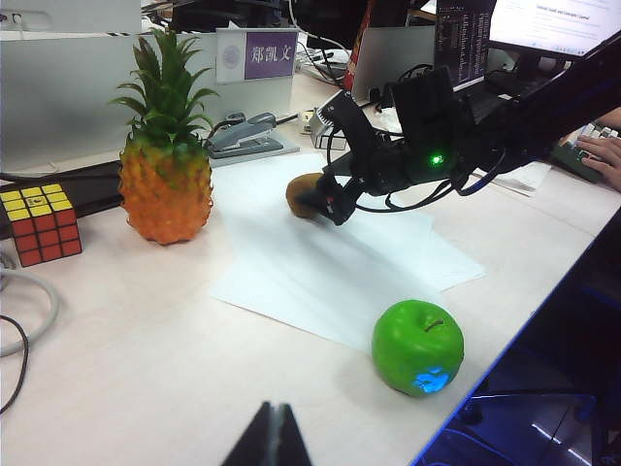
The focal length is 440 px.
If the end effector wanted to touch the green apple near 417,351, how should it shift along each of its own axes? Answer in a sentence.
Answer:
In the end effector's own frame, reaching the green apple near 417,351 takes a move of 0.088 m to the right, 0.180 m down and 0.206 m forward.
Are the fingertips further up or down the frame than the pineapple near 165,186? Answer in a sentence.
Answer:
In the frame, the fingertips appear further down.
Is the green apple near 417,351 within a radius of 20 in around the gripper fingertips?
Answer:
Yep.
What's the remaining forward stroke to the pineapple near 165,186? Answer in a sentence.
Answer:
The along-axis distance from the fingertips to the pineapple near 165,186 works out to 0.365 m.
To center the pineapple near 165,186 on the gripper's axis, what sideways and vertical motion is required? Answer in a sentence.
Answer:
The sideways and vertical offset from the gripper's axis to the pineapple near 165,186 is 0.156 m to the left and 0.103 m down.
